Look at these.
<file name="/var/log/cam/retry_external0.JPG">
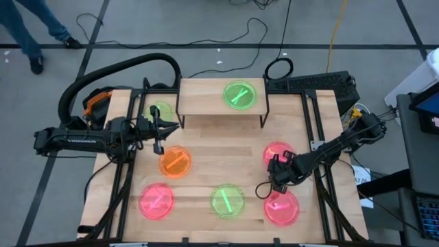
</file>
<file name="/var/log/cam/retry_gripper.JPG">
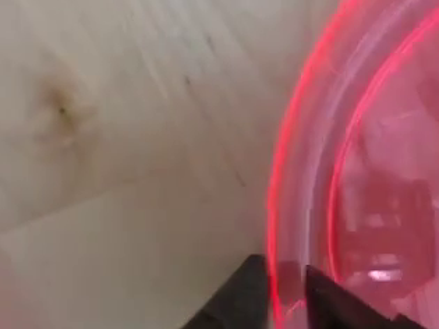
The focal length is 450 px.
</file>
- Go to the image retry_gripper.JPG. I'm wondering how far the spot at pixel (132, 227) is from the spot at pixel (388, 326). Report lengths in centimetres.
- It comes to 5.6 centimetres.
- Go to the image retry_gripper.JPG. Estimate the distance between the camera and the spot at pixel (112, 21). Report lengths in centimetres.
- Roughly 9.4 centimetres.
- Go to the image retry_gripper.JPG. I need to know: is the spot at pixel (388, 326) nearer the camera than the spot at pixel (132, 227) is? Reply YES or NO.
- YES
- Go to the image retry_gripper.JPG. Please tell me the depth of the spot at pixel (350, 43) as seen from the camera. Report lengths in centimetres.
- 9.5 centimetres.
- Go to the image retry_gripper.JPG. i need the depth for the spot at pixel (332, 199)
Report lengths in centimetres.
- 9.8 centimetres or so.
